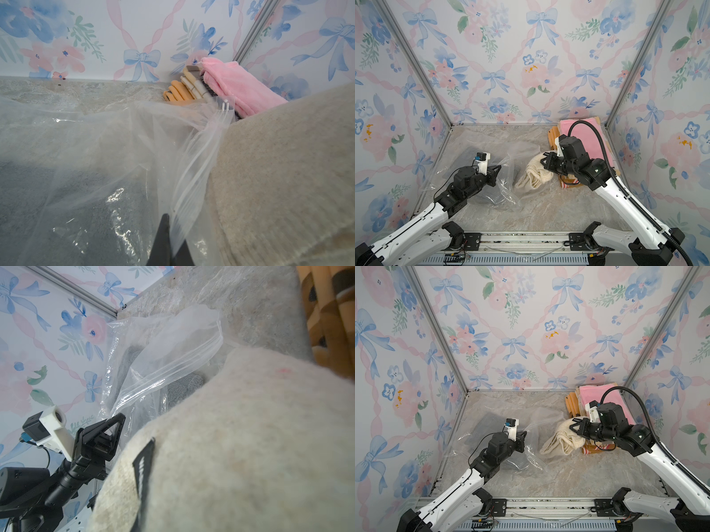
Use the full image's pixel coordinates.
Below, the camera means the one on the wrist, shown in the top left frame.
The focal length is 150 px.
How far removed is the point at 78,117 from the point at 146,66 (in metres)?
0.324

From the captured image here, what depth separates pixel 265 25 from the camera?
693 mm

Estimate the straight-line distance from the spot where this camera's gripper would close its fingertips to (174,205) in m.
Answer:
0.009

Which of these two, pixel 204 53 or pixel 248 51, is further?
pixel 248 51

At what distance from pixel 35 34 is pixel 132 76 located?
0.918 ft

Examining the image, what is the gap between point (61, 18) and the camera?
36.8cm

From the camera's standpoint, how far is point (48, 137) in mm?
300

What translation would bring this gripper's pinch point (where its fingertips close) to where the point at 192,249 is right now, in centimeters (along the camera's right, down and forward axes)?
(3.0, 13.6, 16.1)

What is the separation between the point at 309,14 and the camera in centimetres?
57.8

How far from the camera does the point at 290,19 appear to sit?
2.034ft

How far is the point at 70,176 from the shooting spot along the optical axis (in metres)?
0.267

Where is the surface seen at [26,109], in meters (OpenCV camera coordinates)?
(-0.343, -0.051, 0.322)

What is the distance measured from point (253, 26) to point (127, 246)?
35.23 inches

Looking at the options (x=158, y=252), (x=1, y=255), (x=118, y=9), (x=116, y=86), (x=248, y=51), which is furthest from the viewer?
(x=248, y=51)

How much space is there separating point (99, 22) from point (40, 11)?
12.8 centimetres

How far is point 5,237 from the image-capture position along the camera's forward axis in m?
0.189

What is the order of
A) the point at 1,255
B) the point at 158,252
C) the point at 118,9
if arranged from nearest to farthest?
the point at 158,252 < the point at 1,255 < the point at 118,9

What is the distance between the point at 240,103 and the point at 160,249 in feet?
1.313

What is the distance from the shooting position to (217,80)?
446 millimetres

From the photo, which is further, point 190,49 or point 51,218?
point 190,49

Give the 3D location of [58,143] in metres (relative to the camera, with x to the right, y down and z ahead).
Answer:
(-0.250, 0.019, 0.299)

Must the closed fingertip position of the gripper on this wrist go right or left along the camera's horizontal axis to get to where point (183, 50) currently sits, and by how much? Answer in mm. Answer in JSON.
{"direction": "right", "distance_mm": 29}

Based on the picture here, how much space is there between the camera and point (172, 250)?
0.214 ft

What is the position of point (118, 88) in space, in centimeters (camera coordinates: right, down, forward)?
(-20.2, -14.2, 49.5)

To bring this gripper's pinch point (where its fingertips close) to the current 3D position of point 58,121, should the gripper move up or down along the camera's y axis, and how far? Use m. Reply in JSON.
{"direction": "up", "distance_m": 0.077}

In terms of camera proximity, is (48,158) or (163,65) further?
(163,65)

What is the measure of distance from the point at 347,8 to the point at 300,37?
0.118 m
